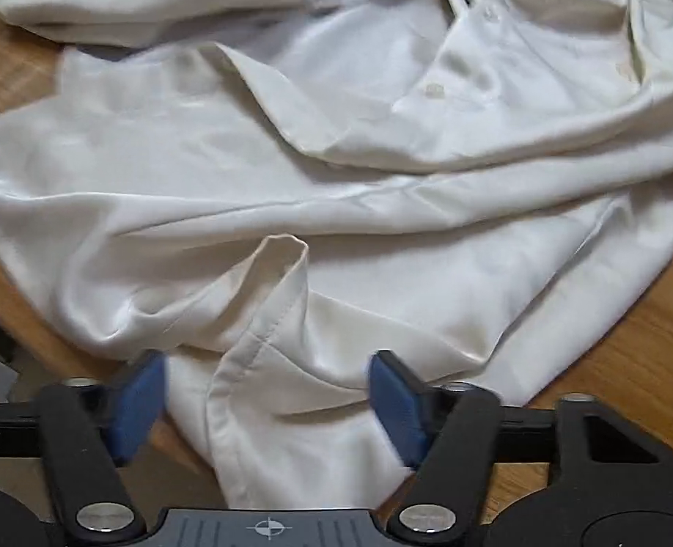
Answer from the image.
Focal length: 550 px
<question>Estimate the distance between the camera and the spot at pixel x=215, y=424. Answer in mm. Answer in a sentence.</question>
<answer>It's about 177 millimeters away.</answer>
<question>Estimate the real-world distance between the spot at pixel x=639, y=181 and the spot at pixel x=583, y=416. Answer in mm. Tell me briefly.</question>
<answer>Roughly 223 millimeters.</answer>
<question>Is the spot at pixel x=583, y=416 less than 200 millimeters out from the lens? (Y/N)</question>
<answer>Y</answer>
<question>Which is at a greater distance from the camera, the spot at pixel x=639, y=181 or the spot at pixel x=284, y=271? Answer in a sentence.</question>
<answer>The spot at pixel x=639, y=181 lies farther out.</answer>
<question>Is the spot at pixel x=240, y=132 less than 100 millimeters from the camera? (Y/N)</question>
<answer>N</answer>
